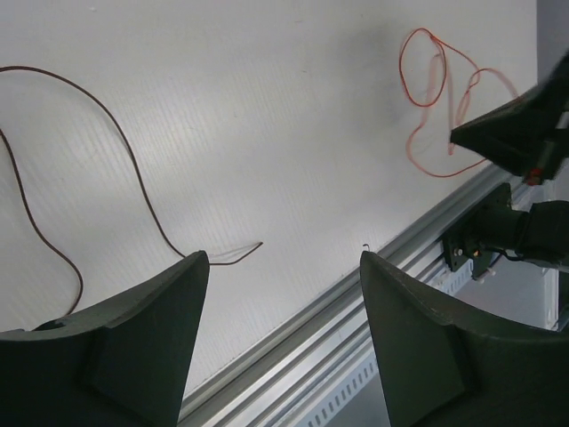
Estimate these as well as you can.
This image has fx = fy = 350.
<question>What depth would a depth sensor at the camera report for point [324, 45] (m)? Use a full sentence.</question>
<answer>The distance between the lens and point [324, 45] is 0.33 metres.</answer>
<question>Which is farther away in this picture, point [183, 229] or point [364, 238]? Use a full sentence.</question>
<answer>Checking point [183, 229] against point [364, 238], the farther from the camera turns out to be point [364, 238].</answer>
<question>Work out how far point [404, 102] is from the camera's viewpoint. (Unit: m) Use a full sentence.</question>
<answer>The camera sees point [404, 102] at a depth of 0.42 metres.</answer>
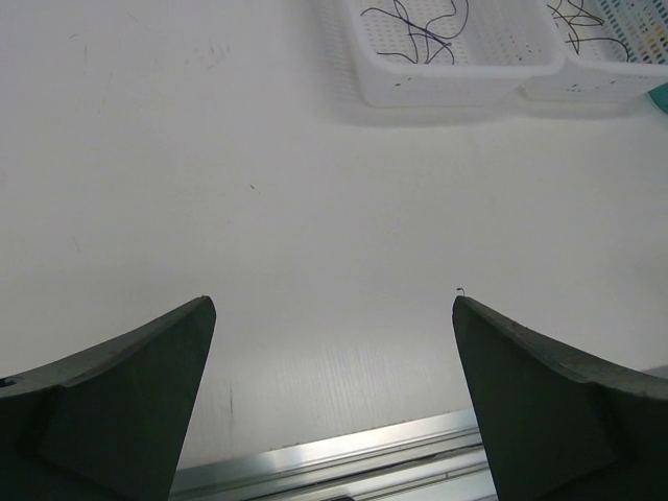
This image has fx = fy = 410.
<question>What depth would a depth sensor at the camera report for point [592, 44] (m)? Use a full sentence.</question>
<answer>The distance between the lens and point [592, 44] is 0.66 metres.</answer>
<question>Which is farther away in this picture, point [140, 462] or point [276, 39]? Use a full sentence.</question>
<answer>Checking point [140, 462] against point [276, 39], the farther from the camera turns out to be point [276, 39].</answer>
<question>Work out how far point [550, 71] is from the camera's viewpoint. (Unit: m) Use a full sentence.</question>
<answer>The camera sees point [550, 71] at a depth of 0.47 metres.</answer>
